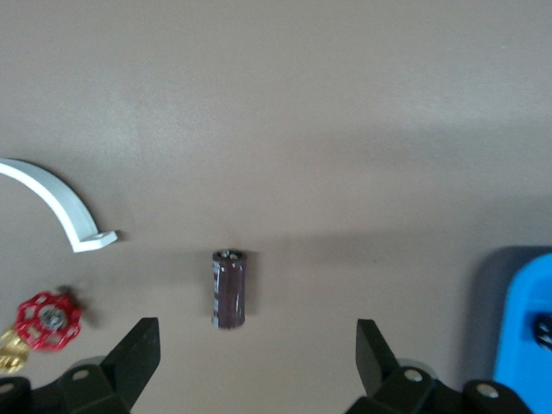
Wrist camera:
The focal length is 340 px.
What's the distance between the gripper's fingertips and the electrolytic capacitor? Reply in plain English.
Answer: The distance from the fingertips to the electrolytic capacitor is 11.0cm.
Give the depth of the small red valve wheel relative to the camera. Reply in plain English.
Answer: The small red valve wheel lies at roughly 27.6cm from the camera.
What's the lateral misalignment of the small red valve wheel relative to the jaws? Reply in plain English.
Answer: To line the gripper up with the small red valve wheel, it needs to move 18.1cm to the left.
